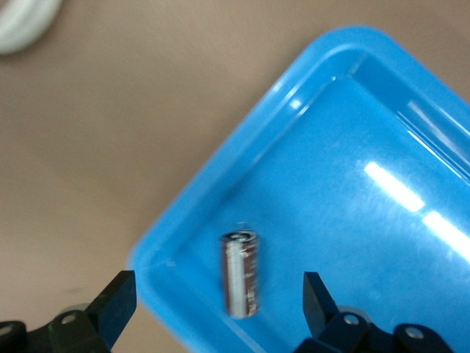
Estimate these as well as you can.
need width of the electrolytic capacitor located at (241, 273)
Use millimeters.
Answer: 25 millimeters
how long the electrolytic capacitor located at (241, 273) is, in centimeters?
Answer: 6.7 centimeters
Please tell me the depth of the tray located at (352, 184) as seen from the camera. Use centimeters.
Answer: 21.7 centimeters
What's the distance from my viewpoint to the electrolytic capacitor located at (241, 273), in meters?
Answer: 0.215 meters
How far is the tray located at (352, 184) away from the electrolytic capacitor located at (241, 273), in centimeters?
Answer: 10.9 centimeters
